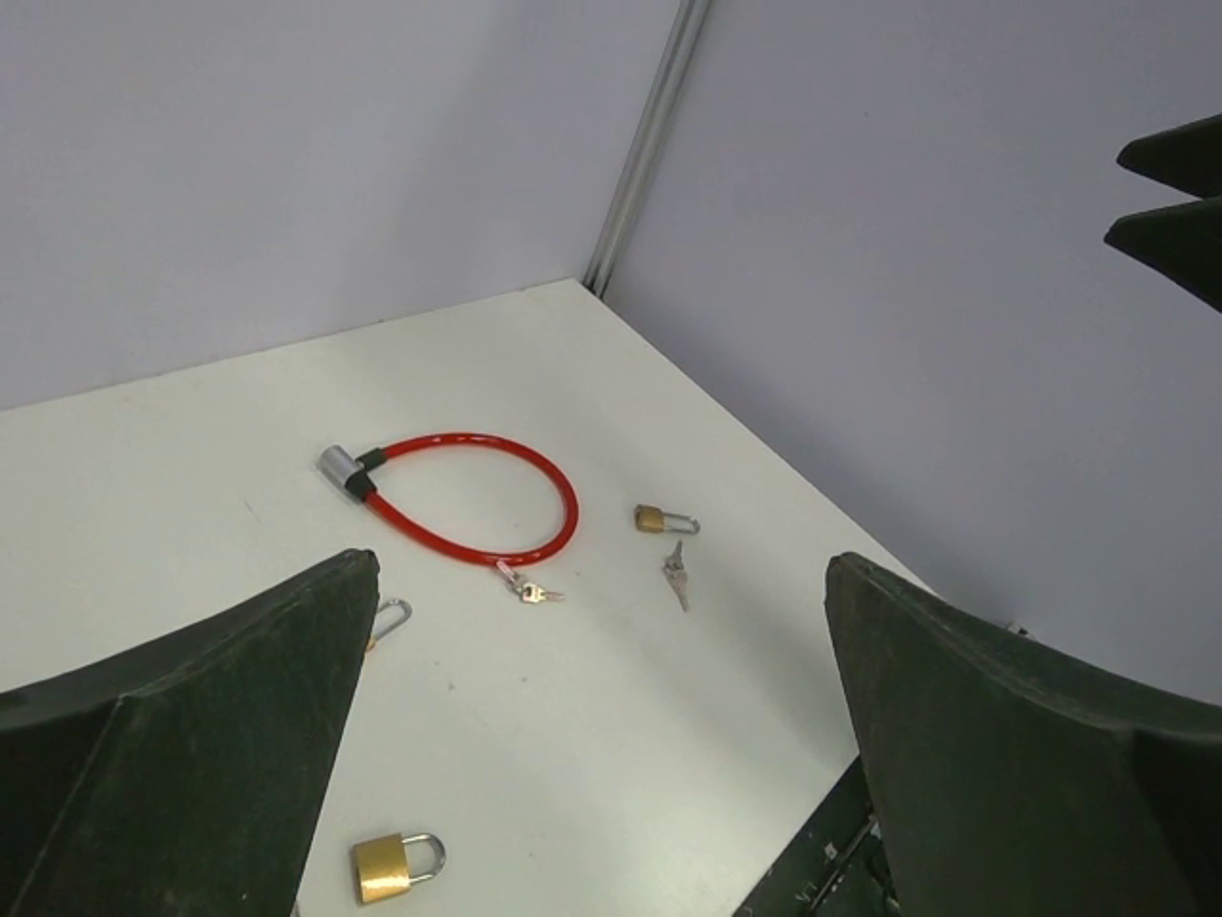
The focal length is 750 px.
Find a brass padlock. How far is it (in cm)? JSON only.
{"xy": [384, 874], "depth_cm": 48.1}
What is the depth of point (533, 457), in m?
0.803
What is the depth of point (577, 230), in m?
1.031
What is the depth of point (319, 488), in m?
0.692
